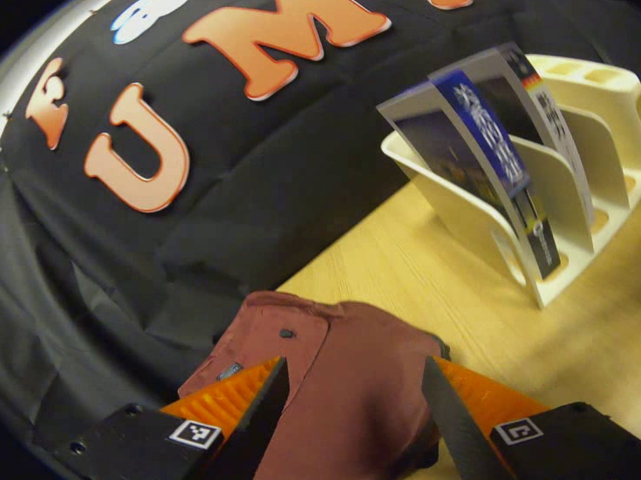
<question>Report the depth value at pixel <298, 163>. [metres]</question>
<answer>about 0.613 metres</answer>
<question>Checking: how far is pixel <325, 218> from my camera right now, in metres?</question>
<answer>about 0.701 metres</answer>
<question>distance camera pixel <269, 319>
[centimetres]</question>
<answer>about 41.9 centimetres</answer>
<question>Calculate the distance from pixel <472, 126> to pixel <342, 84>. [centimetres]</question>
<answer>about 45.6 centimetres</answer>
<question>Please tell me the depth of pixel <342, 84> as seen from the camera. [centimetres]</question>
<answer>about 51.8 centimetres</answer>
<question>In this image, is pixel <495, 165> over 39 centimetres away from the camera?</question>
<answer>no</answer>
